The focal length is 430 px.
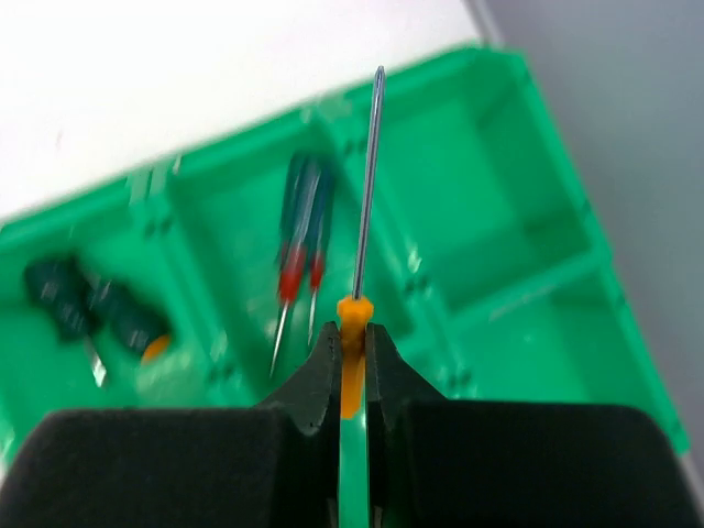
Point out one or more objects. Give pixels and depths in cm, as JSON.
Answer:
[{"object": "orange-handled screwdriver", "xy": [352, 323], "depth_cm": 14.2}]

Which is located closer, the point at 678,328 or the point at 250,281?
the point at 250,281

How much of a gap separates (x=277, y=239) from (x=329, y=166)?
6.7 centimetres

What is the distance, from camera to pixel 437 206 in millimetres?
333

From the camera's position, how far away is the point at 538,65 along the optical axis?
0.356 metres

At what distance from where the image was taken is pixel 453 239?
0.332 metres

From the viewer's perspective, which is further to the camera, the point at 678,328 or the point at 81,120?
the point at 678,328

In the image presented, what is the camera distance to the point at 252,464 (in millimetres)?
37

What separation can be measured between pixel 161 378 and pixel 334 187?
7.22 inches

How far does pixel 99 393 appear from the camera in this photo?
11.74 inches

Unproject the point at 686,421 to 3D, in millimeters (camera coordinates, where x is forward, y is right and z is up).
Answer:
(360, 277, -130)

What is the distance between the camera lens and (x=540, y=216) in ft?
0.990

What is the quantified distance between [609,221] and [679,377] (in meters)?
0.142

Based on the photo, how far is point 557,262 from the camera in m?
0.305

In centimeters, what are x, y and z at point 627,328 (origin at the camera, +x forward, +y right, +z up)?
(26.8, 16.9, -3.9)

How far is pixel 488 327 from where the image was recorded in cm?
33.5

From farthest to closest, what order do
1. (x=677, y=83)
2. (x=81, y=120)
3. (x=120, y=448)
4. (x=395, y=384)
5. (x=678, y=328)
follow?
(x=678, y=328) > (x=81, y=120) > (x=677, y=83) > (x=395, y=384) > (x=120, y=448)

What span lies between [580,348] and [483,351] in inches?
2.74
